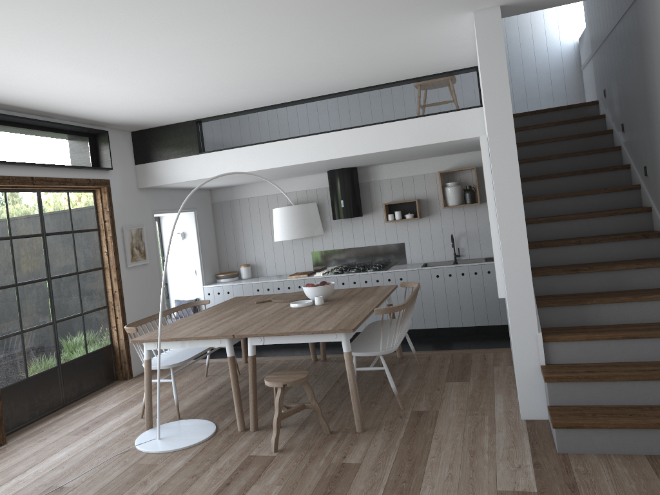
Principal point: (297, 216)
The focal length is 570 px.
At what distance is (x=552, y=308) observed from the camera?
162 inches

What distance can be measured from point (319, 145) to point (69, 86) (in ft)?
8.58

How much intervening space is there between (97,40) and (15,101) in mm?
1690

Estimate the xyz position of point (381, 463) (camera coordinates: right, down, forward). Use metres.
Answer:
(0.53, 1.53, 3.54)

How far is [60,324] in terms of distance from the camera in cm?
567

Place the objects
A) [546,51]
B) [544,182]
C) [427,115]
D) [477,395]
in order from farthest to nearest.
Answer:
[546,51] > [427,115] > [544,182] > [477,395]

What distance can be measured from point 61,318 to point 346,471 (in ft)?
11.5

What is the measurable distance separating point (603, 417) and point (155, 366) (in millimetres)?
3370

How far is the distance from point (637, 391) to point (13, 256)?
16.5ft

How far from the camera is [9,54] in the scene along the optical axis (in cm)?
368

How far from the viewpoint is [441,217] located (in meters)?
7.63

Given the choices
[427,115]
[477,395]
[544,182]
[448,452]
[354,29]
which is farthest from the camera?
[427,115]

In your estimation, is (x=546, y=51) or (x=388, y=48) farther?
(x=546, y=51)

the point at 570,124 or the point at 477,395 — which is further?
the point at 570,124

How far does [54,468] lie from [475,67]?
5031 mm

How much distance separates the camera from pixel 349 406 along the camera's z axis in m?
4.63

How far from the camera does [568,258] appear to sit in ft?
15.0

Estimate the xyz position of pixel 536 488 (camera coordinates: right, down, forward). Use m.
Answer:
(1.27, 1.44, 3.01)

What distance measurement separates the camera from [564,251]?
4.59 m

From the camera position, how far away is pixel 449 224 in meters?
7.60

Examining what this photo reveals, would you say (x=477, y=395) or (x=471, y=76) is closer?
(x=477, y=395)

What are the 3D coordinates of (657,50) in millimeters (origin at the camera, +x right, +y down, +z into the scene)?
(2570, -1187, 4064)

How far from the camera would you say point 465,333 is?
705 centimetres
